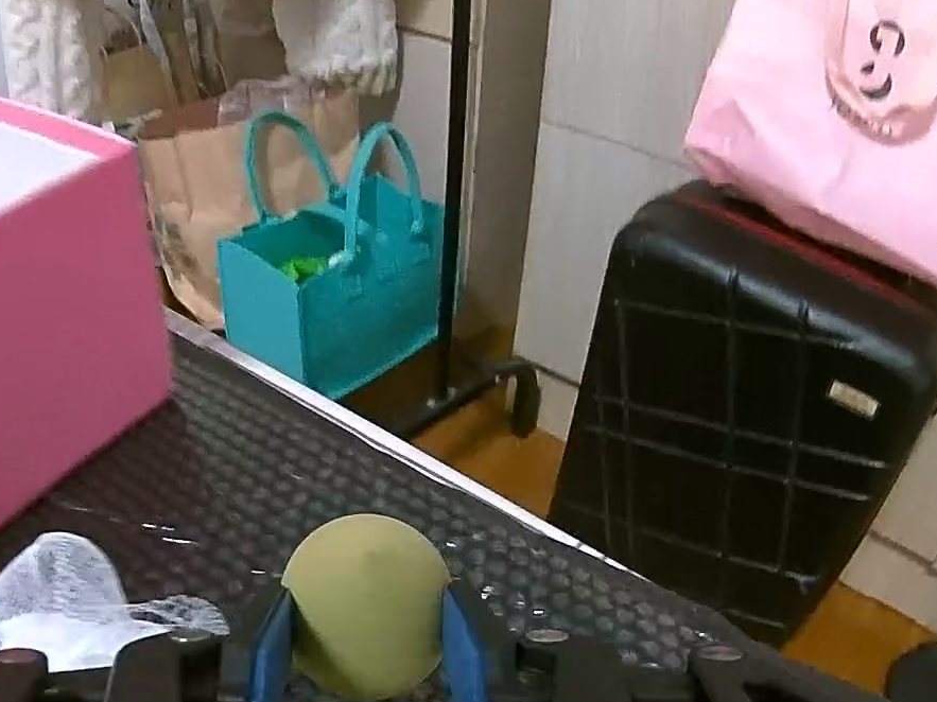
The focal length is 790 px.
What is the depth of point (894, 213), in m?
0.56
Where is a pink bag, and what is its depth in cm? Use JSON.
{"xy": [867, 105], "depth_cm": 55.4}
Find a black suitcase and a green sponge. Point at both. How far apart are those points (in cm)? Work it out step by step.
Black suitcase: pixel (761, 378), depth ≈ 66.5 cm
Green sponge: pixel (366, 579), depth ≈ 12.9 cm
Gap across the image ≈ 37.4 cm
Depth gap = 66.5 - 12.9 = 53.6 cm
Total distance = √(gap across the image² + depth gap²) = √(37.4² + 53.6²) = 65.4 cm
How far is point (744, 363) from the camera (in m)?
0.67
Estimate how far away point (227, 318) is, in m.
1.06
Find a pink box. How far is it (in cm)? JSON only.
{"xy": [6, 339], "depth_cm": 23.2}
